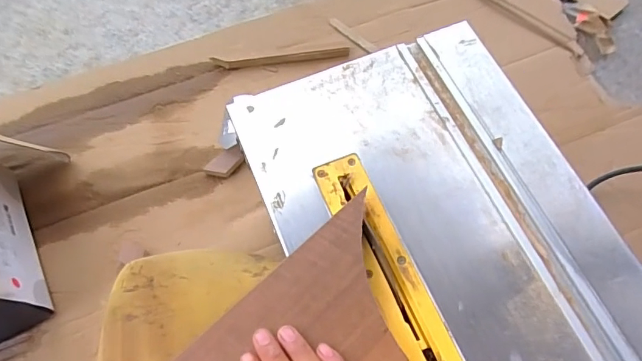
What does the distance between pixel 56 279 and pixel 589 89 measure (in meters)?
0.936

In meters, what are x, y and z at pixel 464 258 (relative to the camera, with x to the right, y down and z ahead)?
(0.130, 0.072, 0.409)

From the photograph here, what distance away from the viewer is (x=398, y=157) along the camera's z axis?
0.457 meters

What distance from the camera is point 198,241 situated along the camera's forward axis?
69.7 cm

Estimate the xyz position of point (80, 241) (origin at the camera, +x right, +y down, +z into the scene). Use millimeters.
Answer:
(-374, 96, 677)

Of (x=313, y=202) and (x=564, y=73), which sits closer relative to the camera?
(x=313, y=202)

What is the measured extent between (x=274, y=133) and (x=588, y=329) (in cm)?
34.0

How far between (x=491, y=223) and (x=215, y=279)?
0.881 feet

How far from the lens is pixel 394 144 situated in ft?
1.519

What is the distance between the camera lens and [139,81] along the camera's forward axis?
0.802 meters

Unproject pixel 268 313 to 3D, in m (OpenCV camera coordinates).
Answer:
(-0.045, 0.112, 0.370)

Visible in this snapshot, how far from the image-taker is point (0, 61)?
0.816 m

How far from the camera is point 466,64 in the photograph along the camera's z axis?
0.502 meters

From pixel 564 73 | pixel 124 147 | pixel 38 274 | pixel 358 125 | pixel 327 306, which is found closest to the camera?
pixel 327 306

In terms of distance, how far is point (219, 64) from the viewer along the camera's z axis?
817 mm

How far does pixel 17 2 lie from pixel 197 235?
0.610 m

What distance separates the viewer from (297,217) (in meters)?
0.429

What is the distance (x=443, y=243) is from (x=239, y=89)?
1.703 feet

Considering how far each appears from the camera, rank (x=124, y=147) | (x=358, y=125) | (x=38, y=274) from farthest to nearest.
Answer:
(x=124, y=147)
(x=38, y=274)
(x=358, y=125)

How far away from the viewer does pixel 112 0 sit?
88.6 cm

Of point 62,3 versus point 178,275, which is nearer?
point 178,275

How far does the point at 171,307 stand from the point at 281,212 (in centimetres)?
13.3
